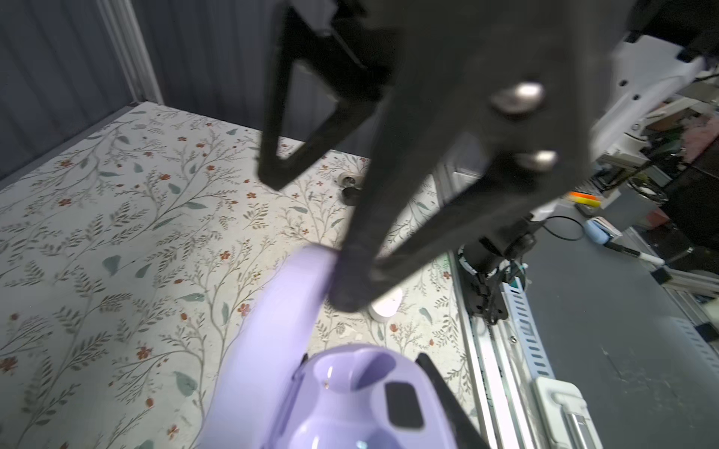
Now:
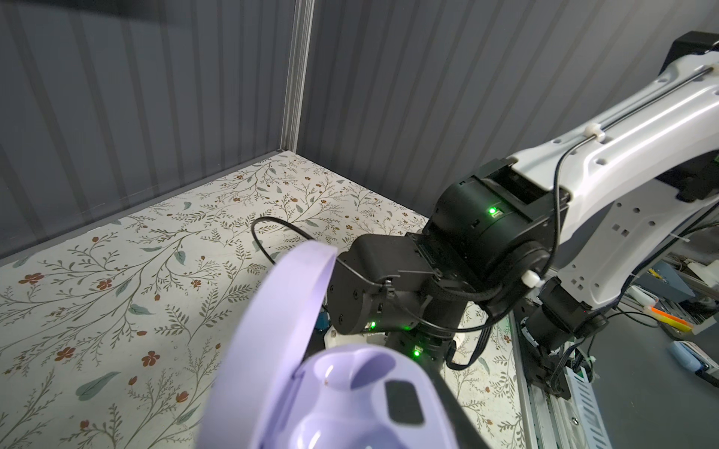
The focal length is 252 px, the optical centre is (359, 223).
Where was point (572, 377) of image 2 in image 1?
[508, 292]
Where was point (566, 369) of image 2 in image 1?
[503, 286]
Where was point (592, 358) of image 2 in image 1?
[524, 265]
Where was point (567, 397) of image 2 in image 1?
[505, 317]
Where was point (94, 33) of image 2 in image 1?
out of view
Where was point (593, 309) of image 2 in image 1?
[526, 227]
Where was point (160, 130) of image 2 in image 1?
out of view
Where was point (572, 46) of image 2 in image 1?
out of view
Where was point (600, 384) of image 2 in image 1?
[532, 288]
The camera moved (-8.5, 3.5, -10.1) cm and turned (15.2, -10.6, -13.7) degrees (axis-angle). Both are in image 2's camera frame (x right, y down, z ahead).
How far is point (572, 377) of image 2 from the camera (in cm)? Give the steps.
Same point in image 1: (508, 292)
Lens distortion: small, but non-square pixels can throw off triangulation
Estimated depth ≈ 44.7 cm
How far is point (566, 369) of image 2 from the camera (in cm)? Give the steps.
Same point in image 1: (503, 286)
Lens distortion: small, but non-square pixels can throw off triangulation
Estimated depth ≈ 45.7 cm
